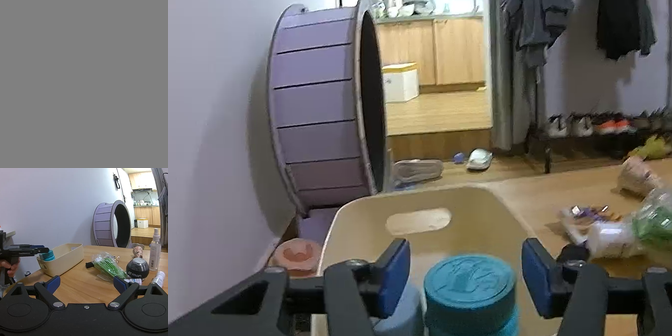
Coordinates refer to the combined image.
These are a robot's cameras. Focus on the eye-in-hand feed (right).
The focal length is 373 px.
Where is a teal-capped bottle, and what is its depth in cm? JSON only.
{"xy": [469, 281], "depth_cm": 16.7}
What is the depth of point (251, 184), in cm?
104.7
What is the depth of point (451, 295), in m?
0.16
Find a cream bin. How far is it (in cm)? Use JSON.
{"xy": [416, 197], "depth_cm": 32.9}
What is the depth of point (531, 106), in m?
2.06
